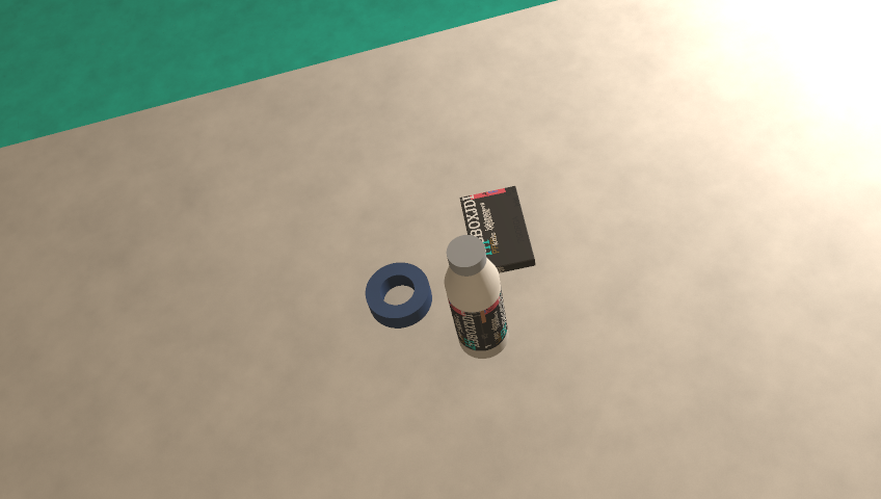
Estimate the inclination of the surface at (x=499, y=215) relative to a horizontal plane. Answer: 0 degrees
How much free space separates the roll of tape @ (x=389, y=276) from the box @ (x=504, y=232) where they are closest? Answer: 4.4 cm
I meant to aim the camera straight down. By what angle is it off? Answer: 34 degrees
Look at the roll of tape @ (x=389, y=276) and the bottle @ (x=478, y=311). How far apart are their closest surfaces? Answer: 3.6 cm
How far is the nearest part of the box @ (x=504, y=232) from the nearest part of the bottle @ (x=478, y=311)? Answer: 3.9 cm
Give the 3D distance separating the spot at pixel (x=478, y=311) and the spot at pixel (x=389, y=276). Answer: 13.6 cm
